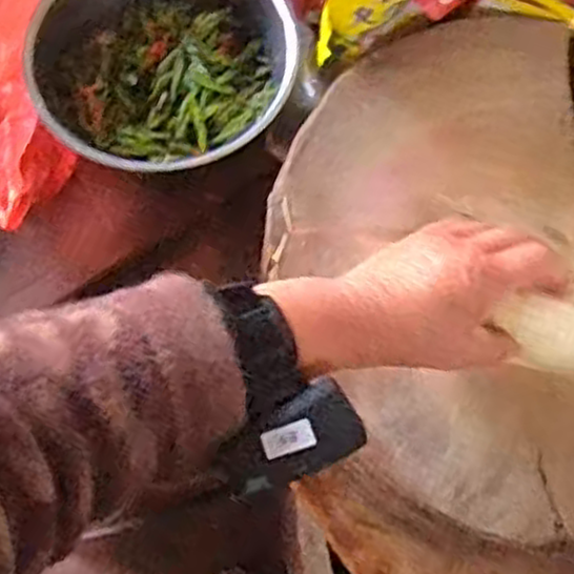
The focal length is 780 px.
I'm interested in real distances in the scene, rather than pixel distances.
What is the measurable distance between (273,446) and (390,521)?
9.96 inches

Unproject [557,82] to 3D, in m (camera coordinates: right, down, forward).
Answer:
(0.206, -0.156, 0.591)

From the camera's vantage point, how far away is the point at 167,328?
36.6cm

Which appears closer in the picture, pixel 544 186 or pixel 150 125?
pixel 544 186

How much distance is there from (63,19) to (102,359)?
401 millimetres

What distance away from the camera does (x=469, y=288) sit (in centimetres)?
42.5

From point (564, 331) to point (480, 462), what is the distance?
0.362 feet

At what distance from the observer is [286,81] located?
606mm

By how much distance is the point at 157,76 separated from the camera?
65.3 centimetres

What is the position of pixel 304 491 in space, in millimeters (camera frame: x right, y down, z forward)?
(12, 150, 620)

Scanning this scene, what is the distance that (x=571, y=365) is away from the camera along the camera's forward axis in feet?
1.56

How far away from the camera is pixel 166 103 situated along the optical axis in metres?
0.65

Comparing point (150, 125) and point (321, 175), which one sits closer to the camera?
point (321, 175)

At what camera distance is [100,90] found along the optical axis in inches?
25.16

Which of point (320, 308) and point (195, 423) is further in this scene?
point (320, 308)

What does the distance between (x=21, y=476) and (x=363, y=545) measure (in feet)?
1.12

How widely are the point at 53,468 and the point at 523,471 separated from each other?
0.32 m

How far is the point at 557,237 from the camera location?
571 mm

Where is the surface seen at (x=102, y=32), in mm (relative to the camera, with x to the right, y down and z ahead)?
(-165, -227, 665)

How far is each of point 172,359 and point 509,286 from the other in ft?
0.61

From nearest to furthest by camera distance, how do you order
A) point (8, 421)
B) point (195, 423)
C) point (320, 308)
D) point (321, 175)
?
1. point (8, 421)
2. point (195, 423)
3. point (320, 308)
4. point (321, 175)

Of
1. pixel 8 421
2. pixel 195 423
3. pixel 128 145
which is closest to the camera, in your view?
pixel 8 421

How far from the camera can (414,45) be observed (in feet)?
1.97
